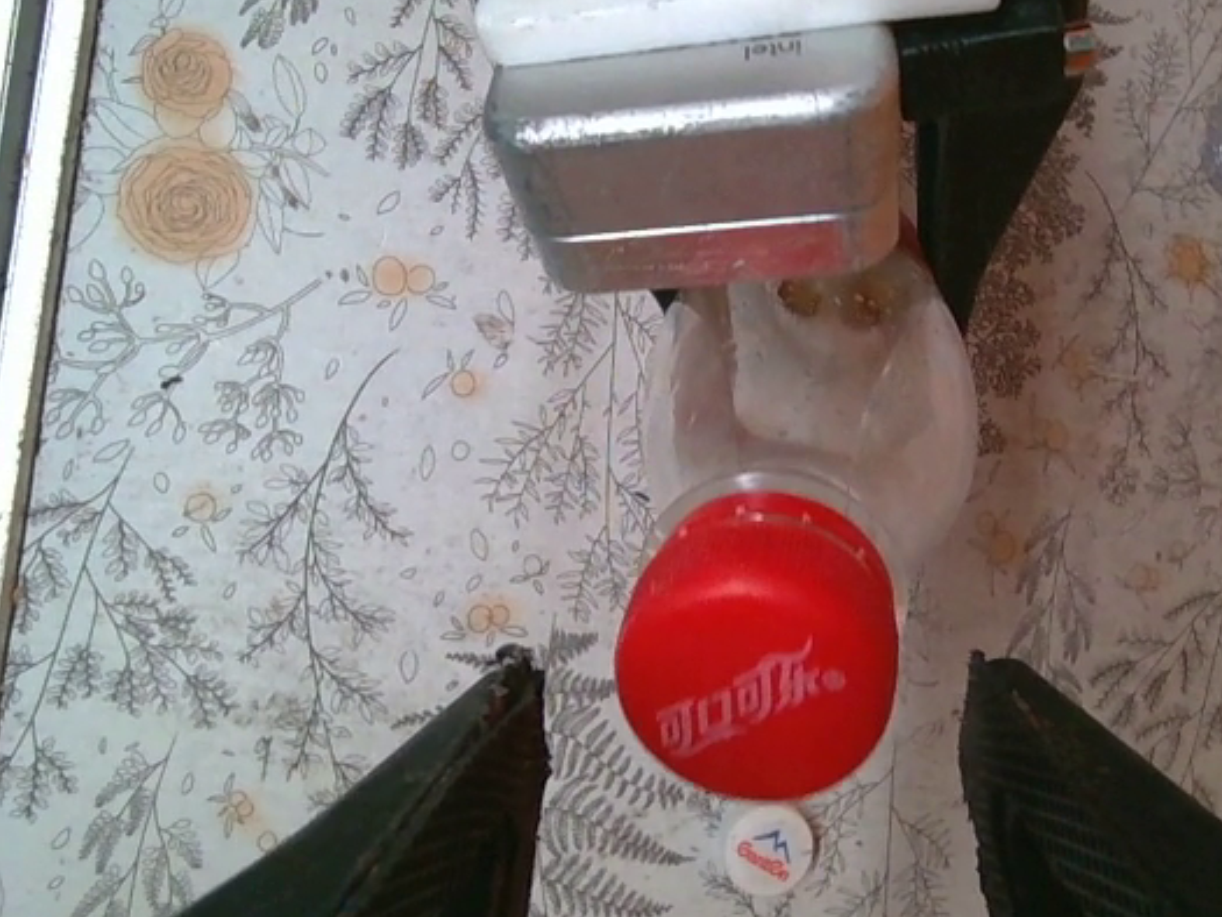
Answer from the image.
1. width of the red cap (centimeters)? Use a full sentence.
The physical width of the red cap comes out to 2.8 centimetres.
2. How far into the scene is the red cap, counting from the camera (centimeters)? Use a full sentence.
The red cap has a depth from the camera of 9.0 centimetres.
